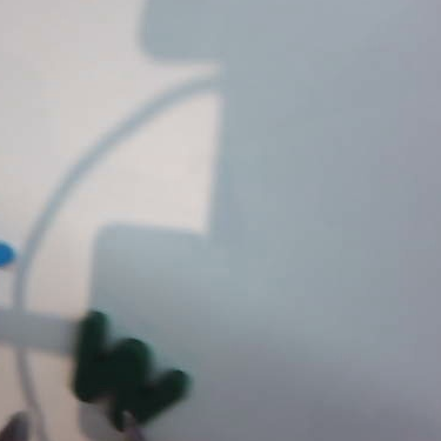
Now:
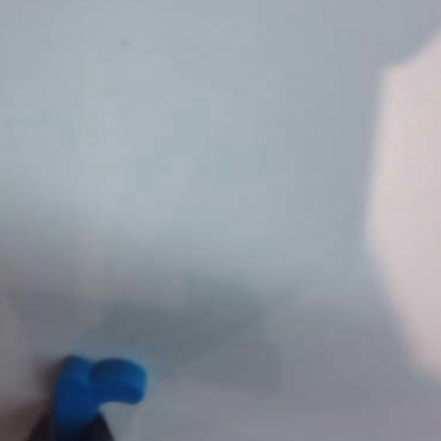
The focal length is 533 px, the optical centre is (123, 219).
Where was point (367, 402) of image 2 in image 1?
out of view
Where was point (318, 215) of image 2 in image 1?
out of view
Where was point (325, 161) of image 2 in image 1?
out of view
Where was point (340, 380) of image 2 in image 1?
out of view
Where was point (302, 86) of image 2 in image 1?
out of view
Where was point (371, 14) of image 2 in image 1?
out of view
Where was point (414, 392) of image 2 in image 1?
out of view
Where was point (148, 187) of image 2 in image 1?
out of view
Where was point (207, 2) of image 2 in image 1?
out of view
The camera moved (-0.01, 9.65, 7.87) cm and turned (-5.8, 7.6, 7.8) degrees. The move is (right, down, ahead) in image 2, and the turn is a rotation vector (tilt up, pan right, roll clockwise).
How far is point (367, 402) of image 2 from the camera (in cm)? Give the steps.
Match in image 1: out of view, so can't triangulate
Depth ≈ 9.0 cm
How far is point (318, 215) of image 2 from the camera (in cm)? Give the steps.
Match in image 1: out of view, so can't triangulate
Depth ≈ 8.3 cm
